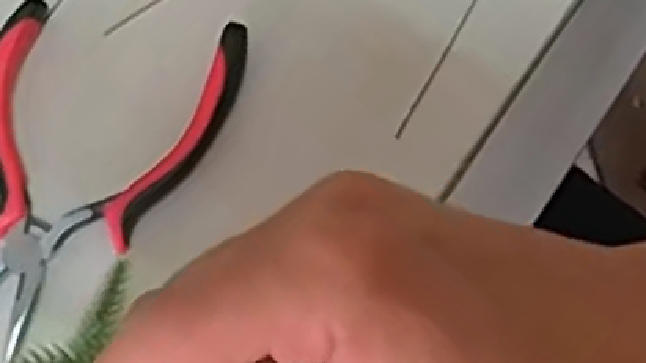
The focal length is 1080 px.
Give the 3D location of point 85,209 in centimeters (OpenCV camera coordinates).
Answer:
(-8.0, 1.0, 35.8)

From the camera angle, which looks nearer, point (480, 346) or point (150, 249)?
point (480, 346)

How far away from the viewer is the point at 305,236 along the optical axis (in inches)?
8.96

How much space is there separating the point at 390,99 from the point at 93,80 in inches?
4.17

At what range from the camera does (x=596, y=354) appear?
0.231m

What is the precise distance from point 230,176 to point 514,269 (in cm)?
15.5

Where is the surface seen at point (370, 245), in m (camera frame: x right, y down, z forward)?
(0.010, 0.013, 0.227)

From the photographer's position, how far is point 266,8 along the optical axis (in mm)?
389

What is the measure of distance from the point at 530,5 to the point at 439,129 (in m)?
0.057

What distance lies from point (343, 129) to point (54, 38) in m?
0.109

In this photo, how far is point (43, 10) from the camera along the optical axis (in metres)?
0.373

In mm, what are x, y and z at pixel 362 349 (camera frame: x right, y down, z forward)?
(8, 34, 224)

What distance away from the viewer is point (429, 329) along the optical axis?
222 mm

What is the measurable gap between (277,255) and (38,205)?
164 millimetres

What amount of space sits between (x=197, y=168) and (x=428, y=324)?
6.40 inches

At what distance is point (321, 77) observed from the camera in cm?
38.3

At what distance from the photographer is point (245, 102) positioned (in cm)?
37.9

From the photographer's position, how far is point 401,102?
380mm

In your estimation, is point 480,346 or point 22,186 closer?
point 480,346

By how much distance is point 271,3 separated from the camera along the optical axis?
1.278ft
